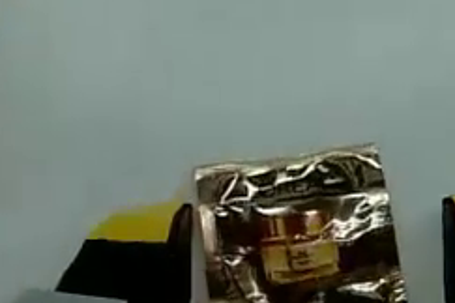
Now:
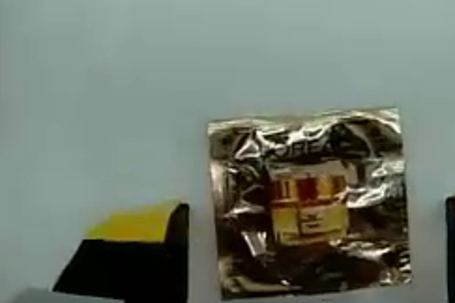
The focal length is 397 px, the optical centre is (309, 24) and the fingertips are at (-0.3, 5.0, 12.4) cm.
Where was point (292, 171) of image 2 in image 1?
[279, 210]
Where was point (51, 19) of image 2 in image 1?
[40, 76]
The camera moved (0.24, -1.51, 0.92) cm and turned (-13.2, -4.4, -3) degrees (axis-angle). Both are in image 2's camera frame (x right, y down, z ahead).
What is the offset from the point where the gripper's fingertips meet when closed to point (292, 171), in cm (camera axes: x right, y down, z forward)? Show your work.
Match in image 1: (279, 210)
Lens distortion: too large to triangulate
Estimated depth ~ 11.9 cm
Right of the camera ~ -0.5 cm
Down from the camera ~ 4.7 cm
From the fingertips = (right, down, depth) - fingertips = (-0.5, 4.7, 11.9) - (-0.3, 5.0, 12.4) = (-0.2, -0.3, -0.5) cm
Between the fingers? yes
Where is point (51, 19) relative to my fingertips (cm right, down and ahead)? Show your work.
Match in image 1: (40, 76)
Lens distortion: too large to triangulate
Estimated depth ~ 13.3 cm
Right of the camera ~ -10.2 cm
Down from the camera ~ -0.2 cm
From the fingertips = (right, down, depth) - fingertips = (-10.2, -0.2, 13.3) - (-0.3, 5.0, 12.4) = (-9.9, -5.2, 0.9) cm
Between the fingers? no
